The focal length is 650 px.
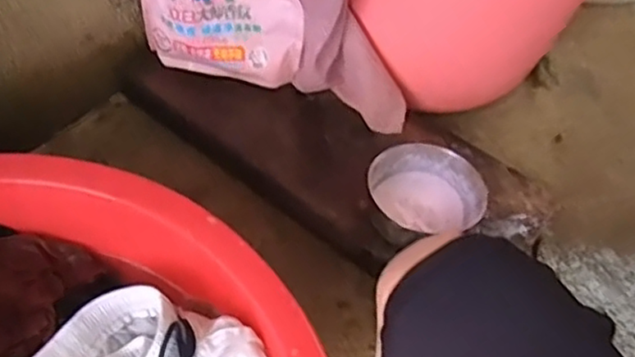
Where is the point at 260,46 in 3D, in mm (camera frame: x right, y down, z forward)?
(-81, -173, 894)

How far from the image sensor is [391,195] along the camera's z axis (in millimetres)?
836

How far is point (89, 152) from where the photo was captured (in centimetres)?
91.1

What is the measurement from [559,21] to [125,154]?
623mm

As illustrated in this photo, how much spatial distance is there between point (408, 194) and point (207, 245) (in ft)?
0.981

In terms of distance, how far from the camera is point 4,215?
68.6cm

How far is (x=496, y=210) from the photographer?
2.816ft

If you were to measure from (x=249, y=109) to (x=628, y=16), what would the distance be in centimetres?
65.7

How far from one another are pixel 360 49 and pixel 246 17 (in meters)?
0.154

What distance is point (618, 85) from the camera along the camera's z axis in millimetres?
1105

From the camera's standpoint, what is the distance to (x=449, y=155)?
0.829m

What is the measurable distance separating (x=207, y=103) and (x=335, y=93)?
0.582 feet

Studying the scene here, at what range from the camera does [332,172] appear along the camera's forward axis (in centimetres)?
86.6

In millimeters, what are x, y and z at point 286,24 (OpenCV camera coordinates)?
(-45, -197, 880)

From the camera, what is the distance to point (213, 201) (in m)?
0.911

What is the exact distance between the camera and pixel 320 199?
2.763 feet

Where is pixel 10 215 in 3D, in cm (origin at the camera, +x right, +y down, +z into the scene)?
(-34.1, 4.1, 68.8)
